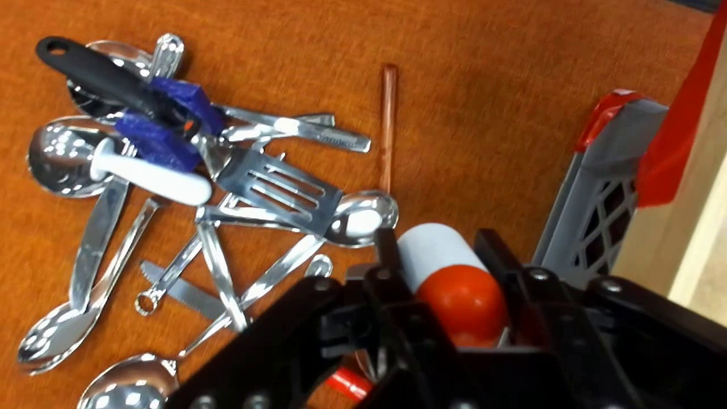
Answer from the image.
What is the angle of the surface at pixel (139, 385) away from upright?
60 deg

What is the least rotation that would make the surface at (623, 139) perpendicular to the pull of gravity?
75 deg

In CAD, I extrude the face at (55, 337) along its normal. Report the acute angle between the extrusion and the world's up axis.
20 deg

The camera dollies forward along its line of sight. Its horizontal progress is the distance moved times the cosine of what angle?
87 deg

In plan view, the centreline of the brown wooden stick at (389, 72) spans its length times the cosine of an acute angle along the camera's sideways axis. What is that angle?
88 deg

